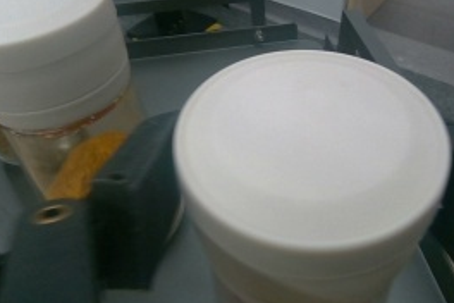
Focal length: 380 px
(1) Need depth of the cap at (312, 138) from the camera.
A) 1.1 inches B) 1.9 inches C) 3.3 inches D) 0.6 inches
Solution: C
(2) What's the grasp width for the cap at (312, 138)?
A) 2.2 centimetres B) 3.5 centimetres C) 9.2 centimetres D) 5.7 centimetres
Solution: D
